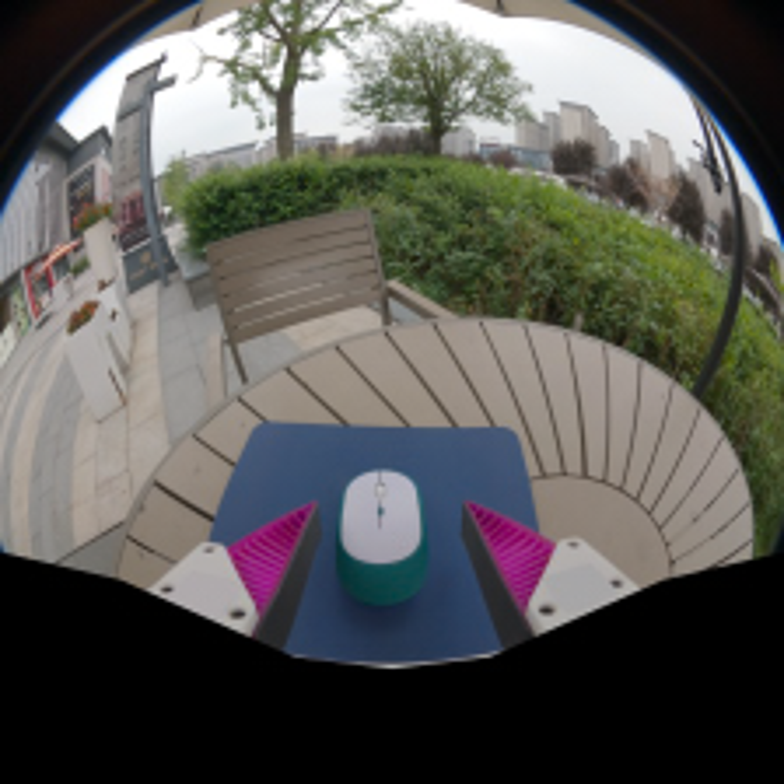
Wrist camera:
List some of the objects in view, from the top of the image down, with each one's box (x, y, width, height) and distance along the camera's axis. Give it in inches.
- brown wooden chair: [206, 210, 242, 175], 28.7 in
- blue mouse pad: [210, 424, 329, 241], 9.9 in
- white and teal mouse: [336, 469, 91, 137], 6.7 in

